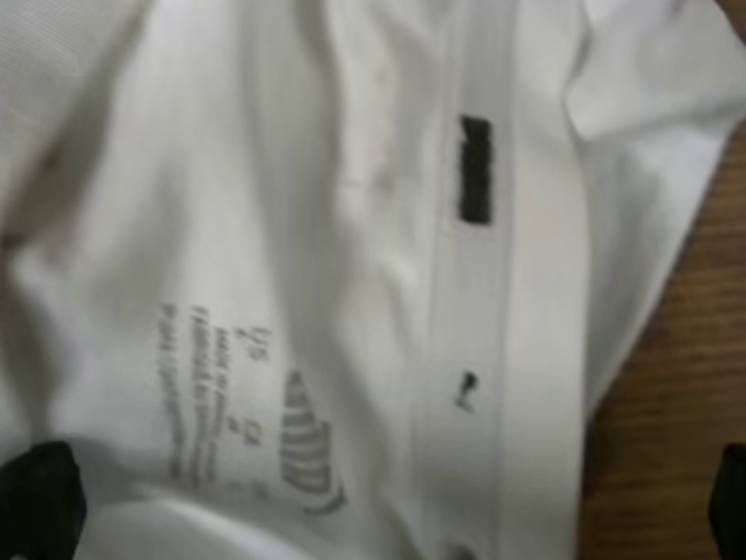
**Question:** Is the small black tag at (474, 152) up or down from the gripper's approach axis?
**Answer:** Move the gripper up.

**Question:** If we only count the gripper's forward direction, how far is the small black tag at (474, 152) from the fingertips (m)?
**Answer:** 0.032 metres or so.

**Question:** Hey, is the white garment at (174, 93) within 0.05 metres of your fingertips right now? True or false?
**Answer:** False.

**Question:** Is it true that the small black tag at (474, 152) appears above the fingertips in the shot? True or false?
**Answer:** True.

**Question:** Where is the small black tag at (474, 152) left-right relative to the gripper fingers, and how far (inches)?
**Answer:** From here, 0.5 inches right.

